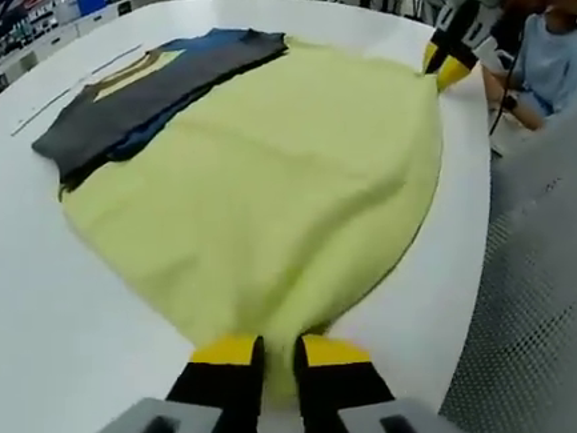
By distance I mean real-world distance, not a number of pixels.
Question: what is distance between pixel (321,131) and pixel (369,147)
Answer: Approx. 3.9 cm.

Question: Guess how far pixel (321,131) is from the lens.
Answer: Approx. 21.0 cm.

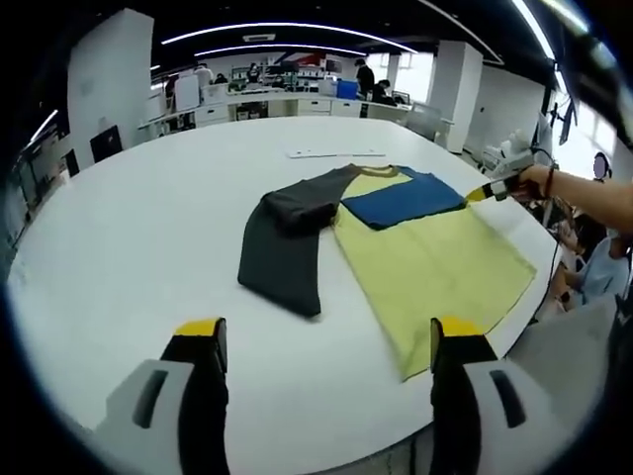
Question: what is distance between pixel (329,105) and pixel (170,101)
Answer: Approx. 188.0 cm.

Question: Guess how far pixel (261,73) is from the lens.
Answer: Approx. 433.0 cm.

